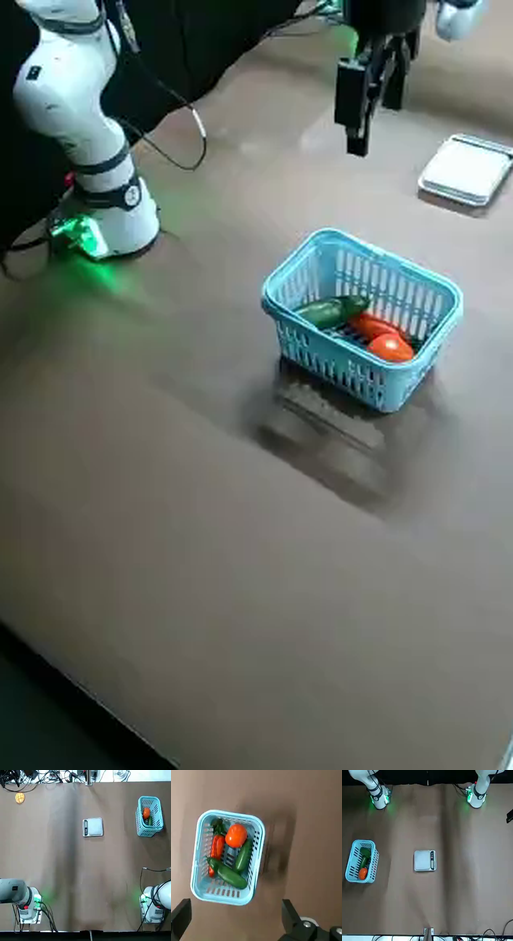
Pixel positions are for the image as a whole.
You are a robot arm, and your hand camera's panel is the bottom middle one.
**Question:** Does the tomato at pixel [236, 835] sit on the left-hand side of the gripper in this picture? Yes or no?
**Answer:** yes

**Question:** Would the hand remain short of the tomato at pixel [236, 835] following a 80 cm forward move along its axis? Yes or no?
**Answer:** no

